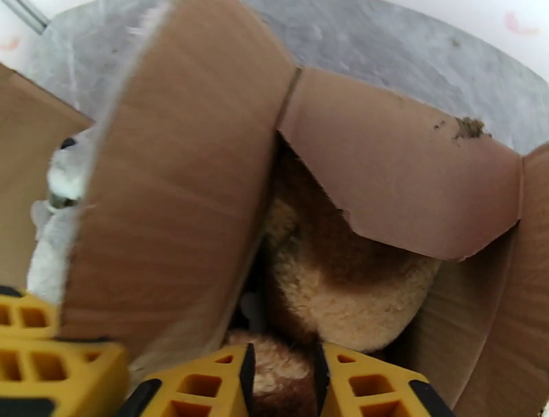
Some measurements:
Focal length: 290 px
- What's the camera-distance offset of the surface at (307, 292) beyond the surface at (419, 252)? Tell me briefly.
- Estimated 0.045 m.
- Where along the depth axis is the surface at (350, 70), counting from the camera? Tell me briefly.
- Somewhere near 0.290 m.
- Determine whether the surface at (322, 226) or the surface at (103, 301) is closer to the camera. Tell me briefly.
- The surface at (103, 301) is closest.
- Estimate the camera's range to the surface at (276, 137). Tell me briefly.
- Somewhere near 0.121 m.
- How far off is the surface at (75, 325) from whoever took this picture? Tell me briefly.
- 0.056 m or so.
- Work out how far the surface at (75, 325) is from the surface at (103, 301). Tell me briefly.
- Roughly 0.011 m.
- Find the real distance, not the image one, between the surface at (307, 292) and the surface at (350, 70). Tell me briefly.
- roughly 0.251 m
